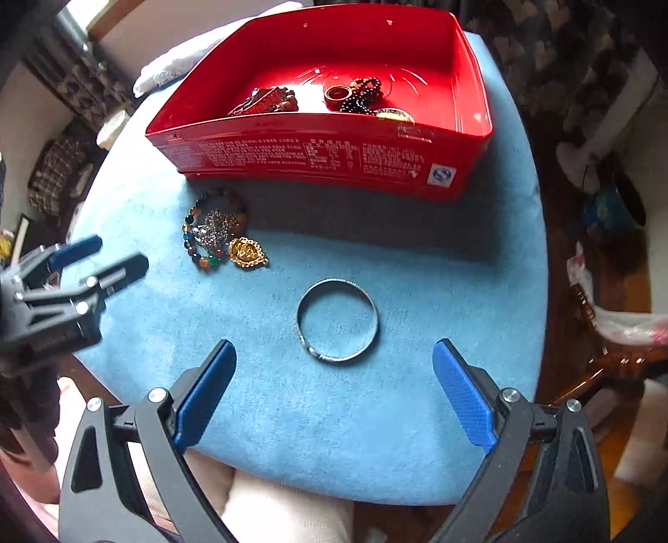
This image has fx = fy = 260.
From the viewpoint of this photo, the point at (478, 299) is 5.6 inches away.
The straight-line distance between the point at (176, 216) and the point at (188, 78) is 5.5 inches.
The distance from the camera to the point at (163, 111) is 6.0 inches.
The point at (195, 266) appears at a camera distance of 7.0 inches.
